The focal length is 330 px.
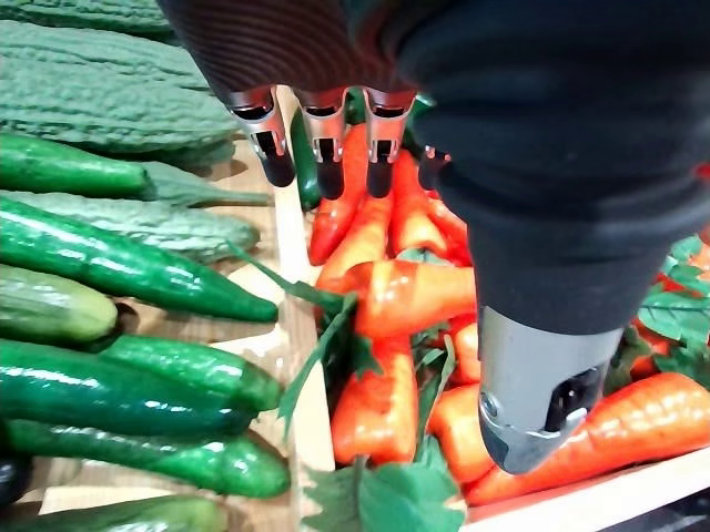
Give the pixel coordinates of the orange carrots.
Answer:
(388, 310)

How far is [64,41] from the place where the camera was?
214 millimetres

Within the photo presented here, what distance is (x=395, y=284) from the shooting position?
0.564 ft

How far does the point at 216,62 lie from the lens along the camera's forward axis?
0.080 meters

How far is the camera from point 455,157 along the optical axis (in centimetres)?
6.0

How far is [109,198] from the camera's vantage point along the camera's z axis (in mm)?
209

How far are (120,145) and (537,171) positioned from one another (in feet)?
0.828

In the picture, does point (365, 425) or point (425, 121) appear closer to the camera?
point (425, 121)

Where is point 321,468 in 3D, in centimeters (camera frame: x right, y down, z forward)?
(-1.9, 8.6, 15.0)

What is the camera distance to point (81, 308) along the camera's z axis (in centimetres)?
16.9

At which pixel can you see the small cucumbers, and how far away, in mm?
(123, 266), 185 mm

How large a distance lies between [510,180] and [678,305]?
10.42 inches

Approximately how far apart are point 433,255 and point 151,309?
19.4 centimetres

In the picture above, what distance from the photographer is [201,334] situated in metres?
0.219

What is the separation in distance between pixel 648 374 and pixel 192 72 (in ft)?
1.218

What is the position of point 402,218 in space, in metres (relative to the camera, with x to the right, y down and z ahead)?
(0.029, -0.043, 0.250)

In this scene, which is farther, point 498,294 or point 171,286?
point 171,286

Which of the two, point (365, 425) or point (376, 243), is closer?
point (365, 425)

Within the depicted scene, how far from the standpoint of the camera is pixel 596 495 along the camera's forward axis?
0.164 m
